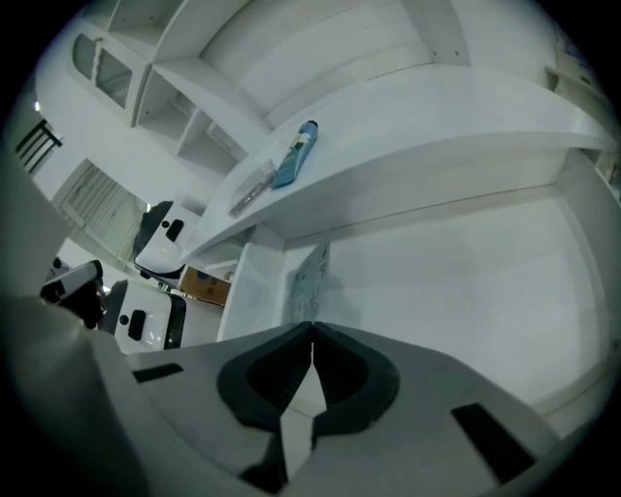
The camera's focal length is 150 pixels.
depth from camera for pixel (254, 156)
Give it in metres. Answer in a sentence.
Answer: The camera is 0.416 m from pixel (254, 156).
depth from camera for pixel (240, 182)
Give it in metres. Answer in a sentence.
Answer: The camera is 0.299 m from pixel (240, 182).
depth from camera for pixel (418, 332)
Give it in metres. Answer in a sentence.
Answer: The camera is 0.125 m from pixel (418, 332).
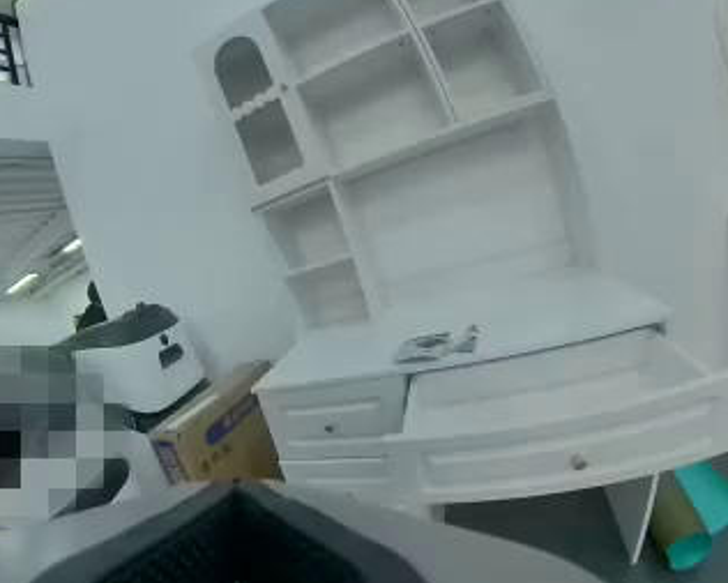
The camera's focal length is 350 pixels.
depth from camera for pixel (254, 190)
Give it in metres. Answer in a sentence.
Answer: The camera is 1.130 m from pixel (254, 190).
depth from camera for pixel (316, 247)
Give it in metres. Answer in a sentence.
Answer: The camera is 1.415 m from pixel (316, 247).
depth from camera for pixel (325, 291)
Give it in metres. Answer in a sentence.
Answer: The camera is 1.441 m from pixel (325, 291).
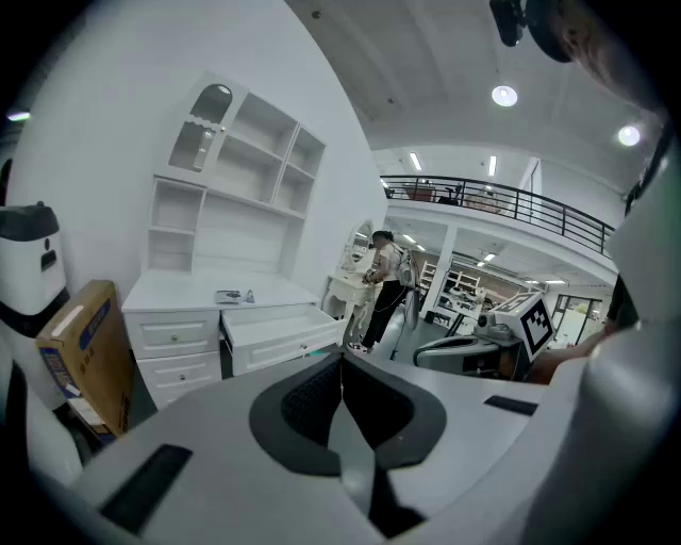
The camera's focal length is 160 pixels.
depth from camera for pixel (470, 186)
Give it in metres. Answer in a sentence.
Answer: The camera is 3.275 m from pixel (470, 186).
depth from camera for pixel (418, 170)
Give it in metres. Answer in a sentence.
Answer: The camera is 4.272 m from pixel (418, 170).
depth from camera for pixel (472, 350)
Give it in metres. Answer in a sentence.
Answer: The camera is 0.146 m from pixel (472, 350).
